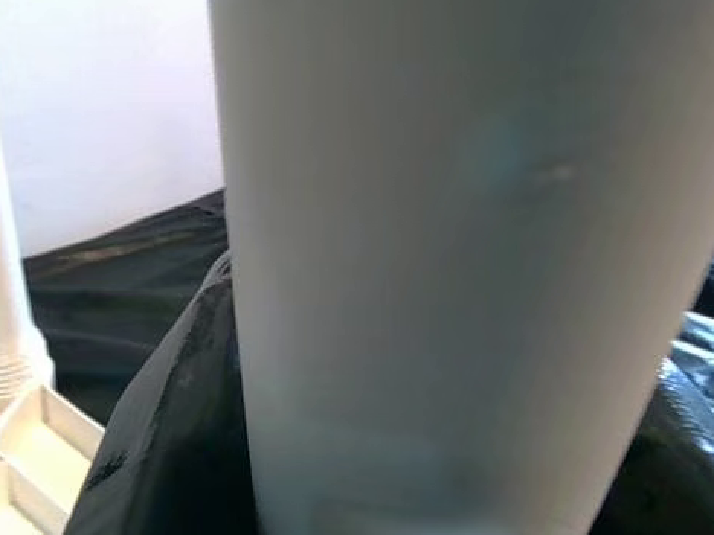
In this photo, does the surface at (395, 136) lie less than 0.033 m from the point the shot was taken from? no
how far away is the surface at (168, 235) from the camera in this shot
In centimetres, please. roughly 79.6 cm
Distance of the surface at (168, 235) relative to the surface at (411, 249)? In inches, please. roughly 31.0 in
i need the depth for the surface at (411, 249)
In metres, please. roughly 0.051 m
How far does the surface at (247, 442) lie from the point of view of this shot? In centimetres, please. roughly 6.2 cm
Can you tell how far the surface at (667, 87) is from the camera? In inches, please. roughly 1.7 in
